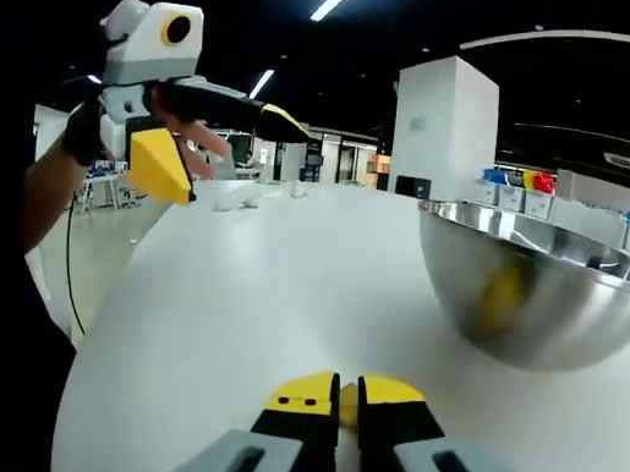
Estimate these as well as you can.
Q1. Depth reading at the yellow QQ candy at (348, 404)?
a. 3.9 centimeters
b. 6.2 centimeters
c. 15.9 centimeters
d. 9.9 centimeters
A1. d. 9.9 centimeters

Q2. Depth reading at the white table at (252, 285)?
a. 22.4 centimeters
b. 12.3 centimeters
c. 40.7 centimeters
d. 6.8 centimeters
A2. a. 22.4 centimeters

Q3. Depth reading at the spot at (503, 328)?
a. 18.4 centimeters
b. 1.9 centimeters
c. 4.1 centimeters
d. 8.7 centimeters
A3. d. 8.7 centimeters

